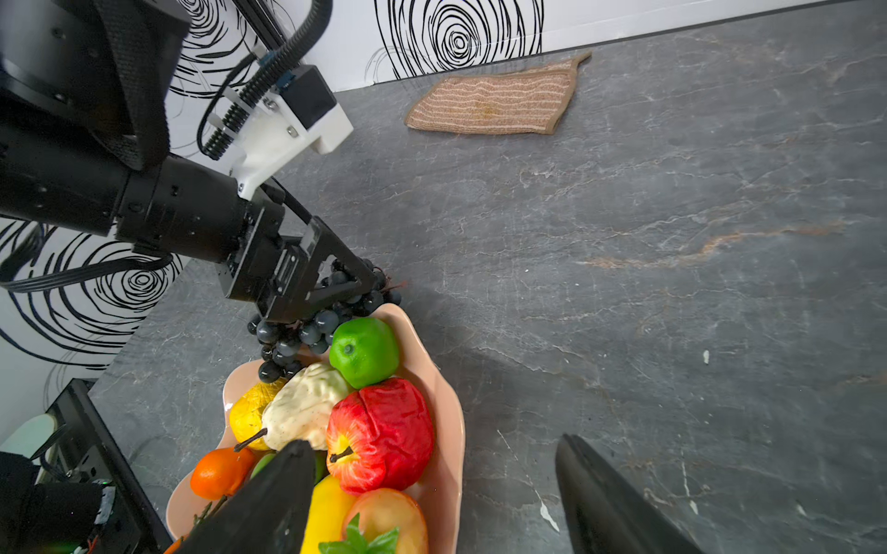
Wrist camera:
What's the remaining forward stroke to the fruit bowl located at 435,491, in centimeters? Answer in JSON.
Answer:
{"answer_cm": 6}
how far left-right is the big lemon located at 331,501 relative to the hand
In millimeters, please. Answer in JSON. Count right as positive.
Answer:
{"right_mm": -66}
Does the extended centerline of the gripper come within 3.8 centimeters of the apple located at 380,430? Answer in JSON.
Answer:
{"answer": false}
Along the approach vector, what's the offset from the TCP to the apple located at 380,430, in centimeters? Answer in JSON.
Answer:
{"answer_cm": 7}
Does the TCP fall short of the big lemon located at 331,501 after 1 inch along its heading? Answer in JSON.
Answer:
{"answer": true}
